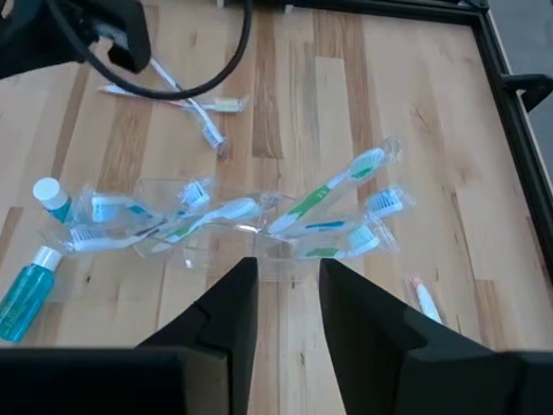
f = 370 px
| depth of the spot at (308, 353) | 37.6 centimeters. |
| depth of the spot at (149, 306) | 36.9 centimeters. |
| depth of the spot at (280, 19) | 57.4 centimeters. |
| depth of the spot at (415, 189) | 48.0 centimeters. |
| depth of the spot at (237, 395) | 6.8 centimeters. |
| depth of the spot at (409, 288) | 42.2 centimeters. |
